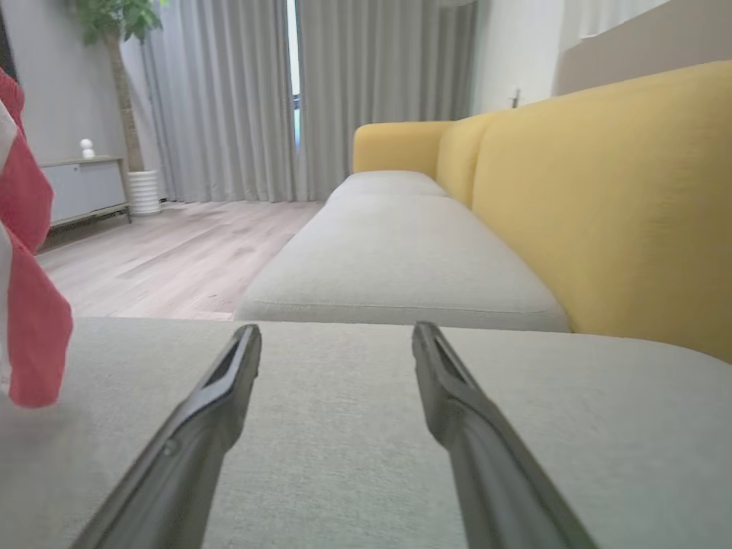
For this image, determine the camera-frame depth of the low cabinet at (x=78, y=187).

It's roughly 89.4 in from the lens.

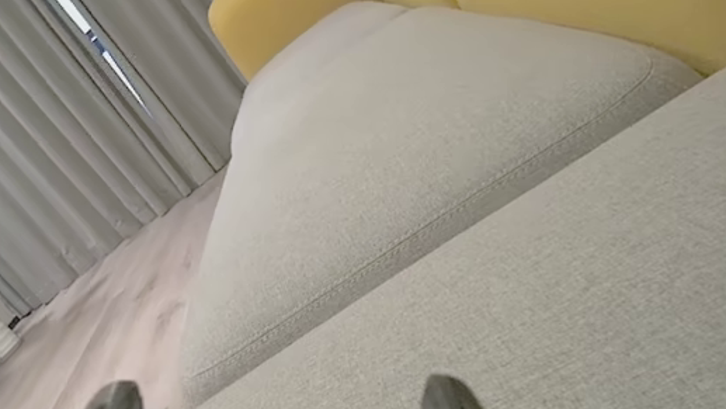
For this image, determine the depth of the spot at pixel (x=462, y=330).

It's roughly 13.7 in from the lens.

